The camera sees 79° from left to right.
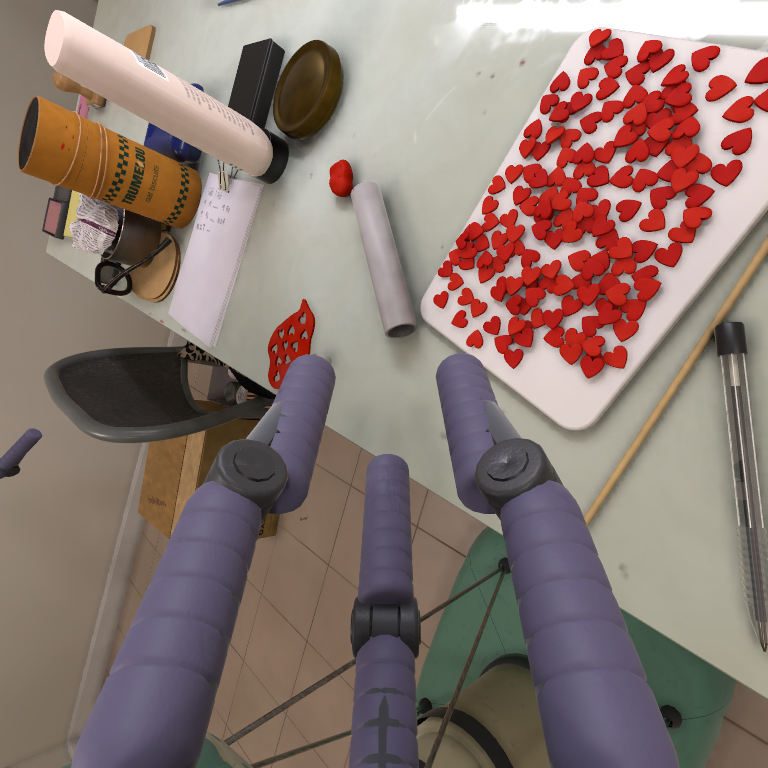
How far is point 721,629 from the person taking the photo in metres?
0.203

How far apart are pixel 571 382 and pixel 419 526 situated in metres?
1.012

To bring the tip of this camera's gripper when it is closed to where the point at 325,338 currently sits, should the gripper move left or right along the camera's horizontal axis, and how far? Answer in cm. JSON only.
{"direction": "left", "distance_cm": 5.0}

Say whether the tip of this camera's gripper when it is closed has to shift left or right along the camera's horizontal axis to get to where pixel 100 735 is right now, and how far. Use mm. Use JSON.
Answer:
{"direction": "left", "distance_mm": 32}

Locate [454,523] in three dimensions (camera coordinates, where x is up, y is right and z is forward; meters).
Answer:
(-0.341, 0.172, 1.127)

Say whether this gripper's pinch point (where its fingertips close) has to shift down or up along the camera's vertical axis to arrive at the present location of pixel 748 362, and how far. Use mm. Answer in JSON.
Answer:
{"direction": "up", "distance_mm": 23}

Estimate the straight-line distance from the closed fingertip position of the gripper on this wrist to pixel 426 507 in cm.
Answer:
110.2

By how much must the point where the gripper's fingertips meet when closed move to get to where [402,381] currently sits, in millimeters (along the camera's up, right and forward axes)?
(15, 13, 202)

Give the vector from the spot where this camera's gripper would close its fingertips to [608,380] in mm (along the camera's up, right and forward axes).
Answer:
(15, 115, 108)

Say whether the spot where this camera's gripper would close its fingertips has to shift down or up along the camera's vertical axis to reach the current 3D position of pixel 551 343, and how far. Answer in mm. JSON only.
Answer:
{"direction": "up", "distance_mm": 36}

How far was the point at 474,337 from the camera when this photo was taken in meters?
0.288

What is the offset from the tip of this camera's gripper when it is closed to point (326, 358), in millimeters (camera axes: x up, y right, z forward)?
(34, -48, 248)

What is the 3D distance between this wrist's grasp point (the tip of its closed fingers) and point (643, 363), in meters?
0.166

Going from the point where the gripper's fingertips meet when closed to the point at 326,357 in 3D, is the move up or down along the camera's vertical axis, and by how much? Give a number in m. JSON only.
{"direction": "up", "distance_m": 0.035}

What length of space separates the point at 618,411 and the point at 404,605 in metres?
0.176

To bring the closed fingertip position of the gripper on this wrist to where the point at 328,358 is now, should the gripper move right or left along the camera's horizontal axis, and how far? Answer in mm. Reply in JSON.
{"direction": "left", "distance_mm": 46}

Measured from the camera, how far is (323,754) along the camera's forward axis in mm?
1327

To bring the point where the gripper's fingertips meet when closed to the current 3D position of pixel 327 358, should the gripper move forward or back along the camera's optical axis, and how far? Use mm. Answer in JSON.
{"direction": "forward", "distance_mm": 249}

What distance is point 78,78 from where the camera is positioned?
1.049 ft
